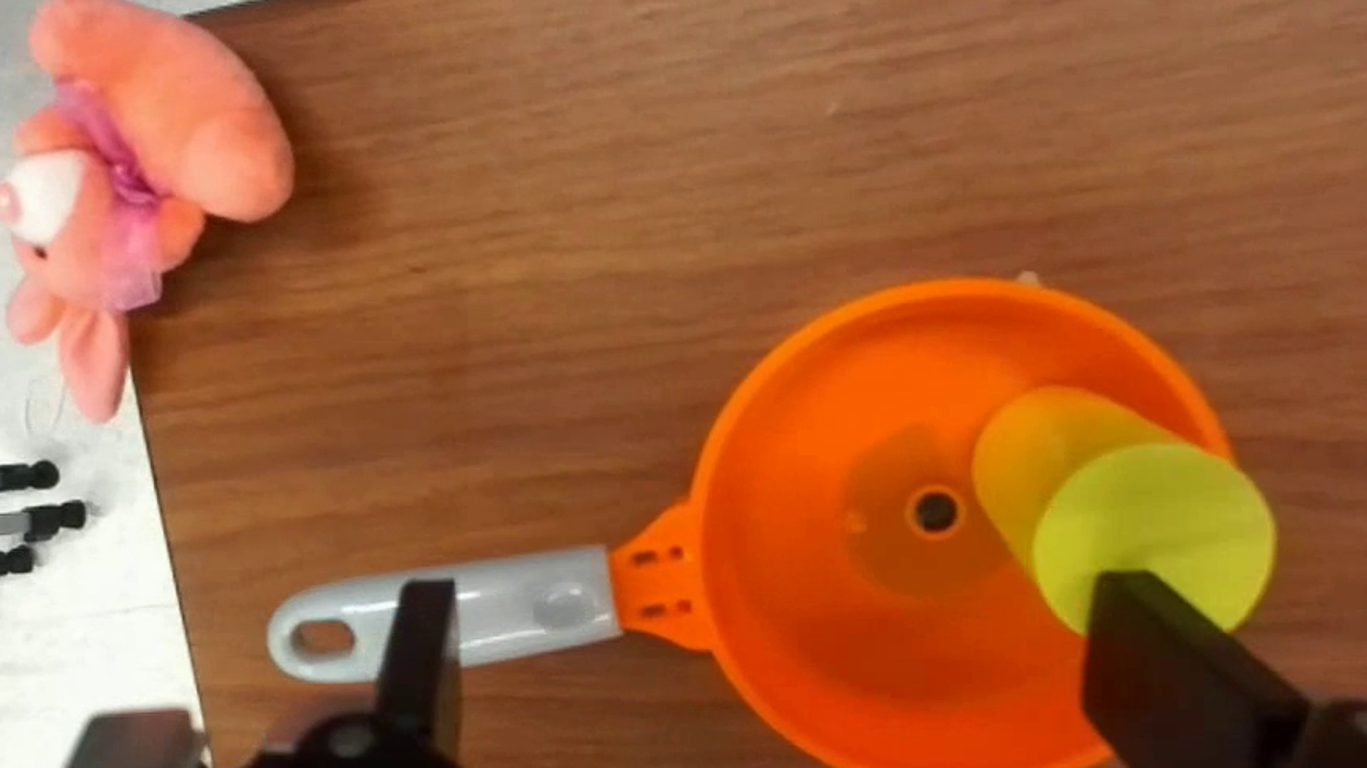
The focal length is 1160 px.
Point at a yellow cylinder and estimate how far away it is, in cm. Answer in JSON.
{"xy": [1109, 499], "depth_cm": 15.0}
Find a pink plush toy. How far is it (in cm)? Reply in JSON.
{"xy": [149, 149], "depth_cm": 22.6}
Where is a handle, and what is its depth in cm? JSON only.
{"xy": [538, 606], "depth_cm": 22.5}
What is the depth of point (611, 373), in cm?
24.4
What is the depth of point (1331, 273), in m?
0.207
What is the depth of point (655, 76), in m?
0.227
